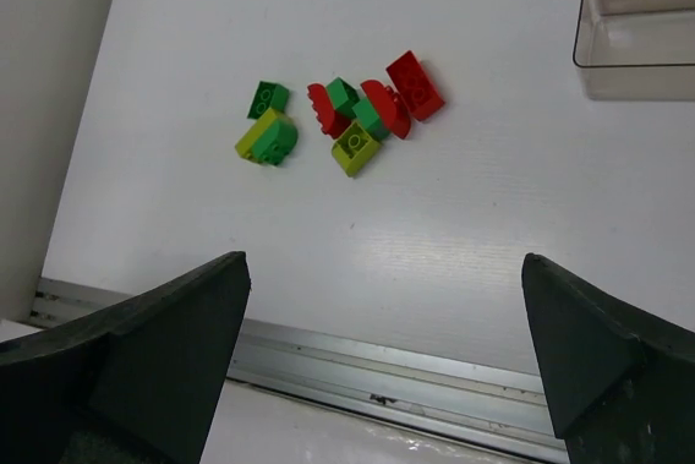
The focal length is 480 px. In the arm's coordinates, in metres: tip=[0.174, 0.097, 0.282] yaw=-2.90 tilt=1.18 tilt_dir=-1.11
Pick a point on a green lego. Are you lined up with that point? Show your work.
Green lego: at (355, 146)
Going straight down, the gripper lands at: (558, 304)
Gap right in the image ≈ -0.179 m
Gap up in the image ≈ 0.157 m
Image right, in the arm's axes = (cos(yaw), sin(yaw)) = (cos(-2.90), sin(-2.90)) = (-0.971, -0.239)
Image up, in the arm's axes = (-sin(yaw), cos(yaw)) = (0.239, -0.971)
Move = gap right × image right + gap up × image up = -0.179 × (-0.971, -0.239) + 0.157 × (0.239, -0.971) = (0.211, -0.110) m
Goal = tip + move = (0.174, 0.097) + (0.211, -0.110) = (0.385, -0.013) m
Distance to move = √(0.211² + (-0.110)²) = 0.238 m
Lined up (within 0.02 m)? 0.238 ≥ 0.02, so no
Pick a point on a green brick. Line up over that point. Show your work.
Green brick: at (271, 93)
Going straight down, the gripper lands at: (558, 304)
Gap right in the image ≈ -0.291 m
Gap up in the image ≈ 0.241 m
Image right, in the arm's axes = (cos(yaw), sin(yaw)) = (cos(-2.90), sin(-2.90)) = (-0.971, -0.239)
Image up, in the arm's axes = (-sin(yaw), cos(yaw)) = (0.239, -0.971)
Move = gap right × image right + gap up × image up = -0.291 × (-0.971, -0.239) + 0.241 × (0.239, -0.971) = (0.340, -0.164) m
Goal = tip + move = (0.174, 0.097) + (0.340, -0.164) = (0.514, -0.067) m
Distance to move = √(0.340² + (-0.164)²) = 0.377 m
Already lined up (within 0.02 m)? 0.377 ≥ 0.02, so no
